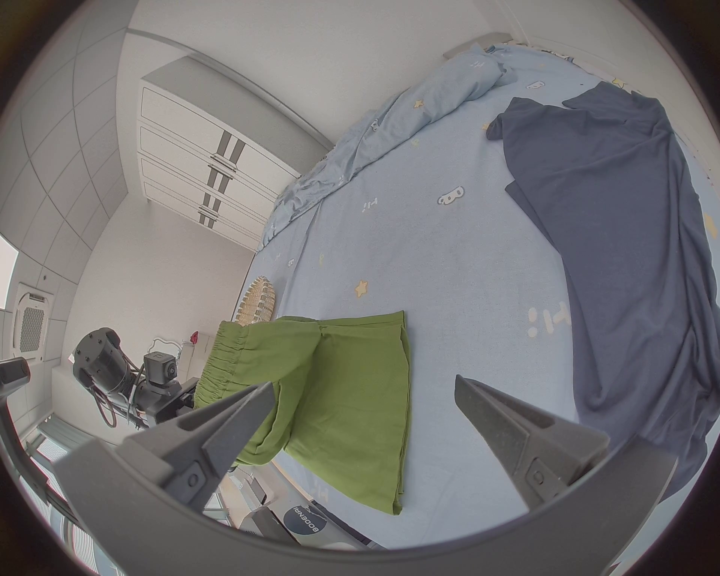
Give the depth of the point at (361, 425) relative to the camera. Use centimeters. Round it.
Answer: 25 cm.
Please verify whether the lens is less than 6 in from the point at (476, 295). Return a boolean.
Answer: False
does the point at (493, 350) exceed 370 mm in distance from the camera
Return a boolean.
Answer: False
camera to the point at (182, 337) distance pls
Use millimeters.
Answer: 2369 mm.
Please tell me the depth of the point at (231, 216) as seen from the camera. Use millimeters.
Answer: 1802 mm.
